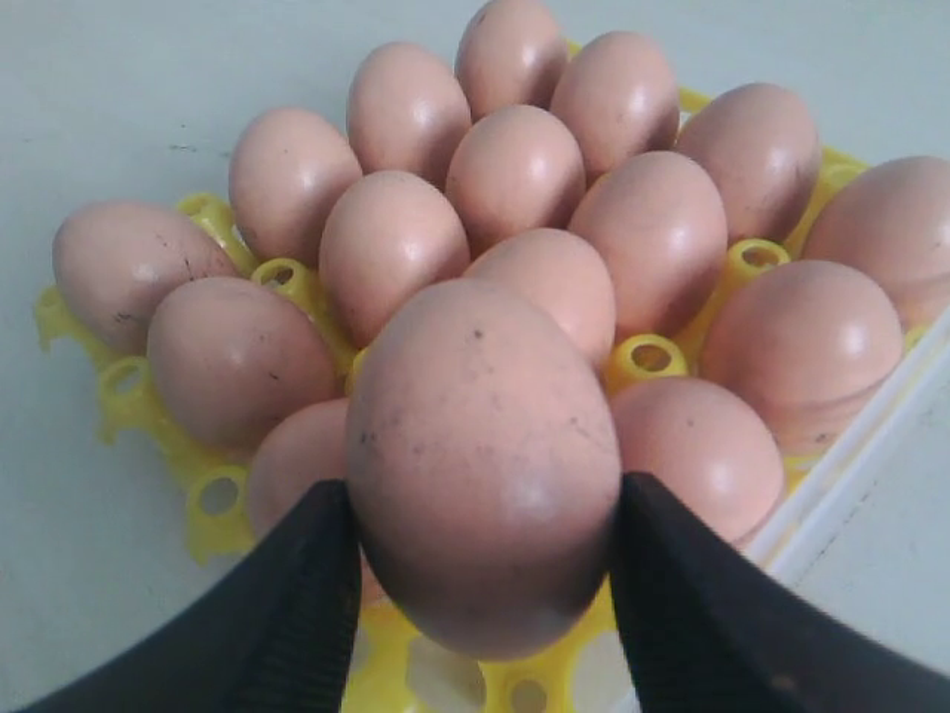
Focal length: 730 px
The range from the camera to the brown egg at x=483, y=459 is 96 millimeters.
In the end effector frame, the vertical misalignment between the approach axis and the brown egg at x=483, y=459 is 24 millimeters up.
